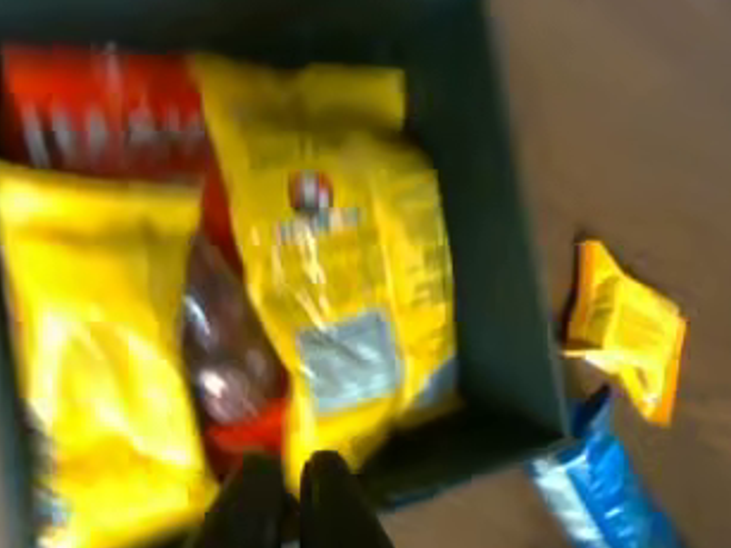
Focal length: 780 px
**Question:** Could you check which is nearer to the camera, the surface at 122,25 or the surface at 610,67? Reply in plain English.
**Answer:** The surface at 122,25 is closer to the camera.

**Question:** Using depth, how far is the surface at 122,25 from the surface at 610,67? Reply in plain English.
**Answer:** approx 27.6 cm

**Question:** How far is the surface at 303,430 from where the picture was taken? Reply in plain English.
**Answer:** 28.1 cm or so.

